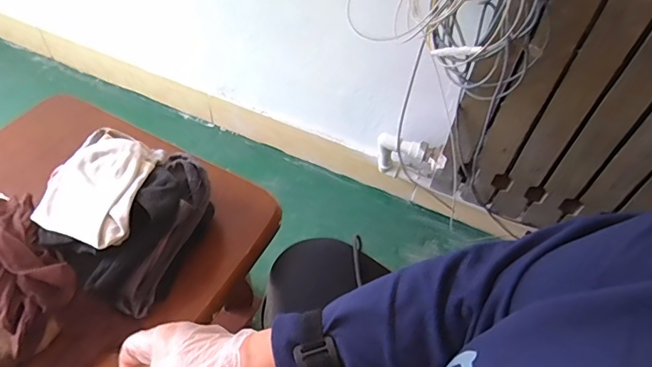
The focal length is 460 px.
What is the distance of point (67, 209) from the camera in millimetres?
526

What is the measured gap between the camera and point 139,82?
4.368ft

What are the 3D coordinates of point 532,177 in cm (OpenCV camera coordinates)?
(36.1, -1.1, 79.6)

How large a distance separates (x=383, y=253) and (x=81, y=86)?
102.4 centimetres

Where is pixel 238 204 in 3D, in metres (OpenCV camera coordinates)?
(-0.129, 0.030, 0.677)

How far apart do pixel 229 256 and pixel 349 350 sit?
294 millimetres

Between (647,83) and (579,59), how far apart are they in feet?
0.30

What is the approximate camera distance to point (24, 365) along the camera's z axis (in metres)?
0.50

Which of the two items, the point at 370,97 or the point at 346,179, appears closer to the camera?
the point at 370,97

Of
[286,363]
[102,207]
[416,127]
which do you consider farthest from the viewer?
[416,127]

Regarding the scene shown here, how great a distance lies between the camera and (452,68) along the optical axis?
66.8cm

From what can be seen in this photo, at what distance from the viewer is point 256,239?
63.7cm

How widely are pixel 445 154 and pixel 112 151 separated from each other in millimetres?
572

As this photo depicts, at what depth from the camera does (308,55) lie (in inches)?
39.76

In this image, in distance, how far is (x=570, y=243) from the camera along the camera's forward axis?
315 millimetres

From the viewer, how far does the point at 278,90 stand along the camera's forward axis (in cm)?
112.7

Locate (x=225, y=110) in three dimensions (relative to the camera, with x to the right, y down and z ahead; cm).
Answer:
(-27.4, -19.8, 124.1)

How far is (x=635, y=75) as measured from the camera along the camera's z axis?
0.59 metres

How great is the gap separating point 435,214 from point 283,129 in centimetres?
44.7

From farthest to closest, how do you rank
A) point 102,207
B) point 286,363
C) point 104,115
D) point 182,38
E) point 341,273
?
point 182,38, point 104,115, point 341,273, point 102,207, point 286,363

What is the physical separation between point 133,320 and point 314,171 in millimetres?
745

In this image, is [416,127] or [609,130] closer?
[609,130]

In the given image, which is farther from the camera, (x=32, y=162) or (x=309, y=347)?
(x=32, y=162)
